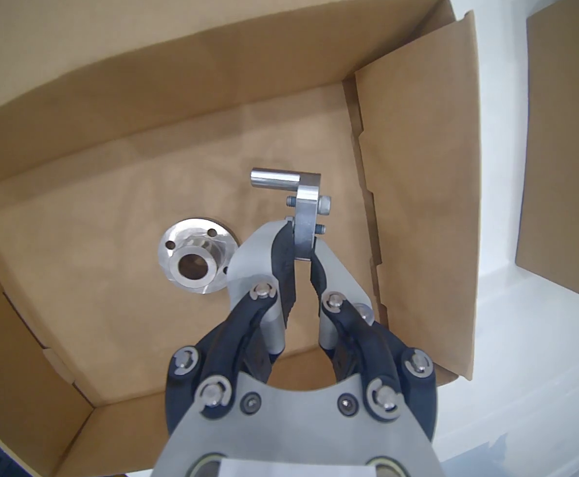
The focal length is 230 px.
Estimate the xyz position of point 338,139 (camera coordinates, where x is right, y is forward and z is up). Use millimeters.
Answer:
(34, 161, 68)

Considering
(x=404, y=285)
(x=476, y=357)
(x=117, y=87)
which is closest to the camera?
(x=117, y=87)

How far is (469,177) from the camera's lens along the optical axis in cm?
11.6

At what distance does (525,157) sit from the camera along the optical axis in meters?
0.183

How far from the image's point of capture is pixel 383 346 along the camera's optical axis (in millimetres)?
73

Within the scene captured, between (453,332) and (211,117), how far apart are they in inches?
8.41

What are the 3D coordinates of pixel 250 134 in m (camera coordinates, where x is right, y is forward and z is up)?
(-0.025, 0.153, 0.068)

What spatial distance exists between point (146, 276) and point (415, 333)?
213 millimetres

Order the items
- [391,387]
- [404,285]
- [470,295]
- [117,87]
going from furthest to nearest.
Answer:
[404,285]
[470,295]
[117,87]
[391,387]

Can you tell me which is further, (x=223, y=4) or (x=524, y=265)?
(x=524, y=265)

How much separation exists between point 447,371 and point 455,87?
0.183m

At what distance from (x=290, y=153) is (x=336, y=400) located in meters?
0.142

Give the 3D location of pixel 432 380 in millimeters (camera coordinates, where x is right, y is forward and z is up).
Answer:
(43, 67, -42)

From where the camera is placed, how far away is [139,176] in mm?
151

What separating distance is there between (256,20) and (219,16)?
1.4 centimetres

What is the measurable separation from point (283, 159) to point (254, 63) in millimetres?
62

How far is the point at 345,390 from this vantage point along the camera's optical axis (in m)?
0.062

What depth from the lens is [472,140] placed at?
0.107 m

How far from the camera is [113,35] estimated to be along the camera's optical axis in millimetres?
75

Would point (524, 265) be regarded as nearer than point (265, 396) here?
No

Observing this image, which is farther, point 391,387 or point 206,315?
point 206,315

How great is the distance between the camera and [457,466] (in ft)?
1.025

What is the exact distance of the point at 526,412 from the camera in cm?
29.8
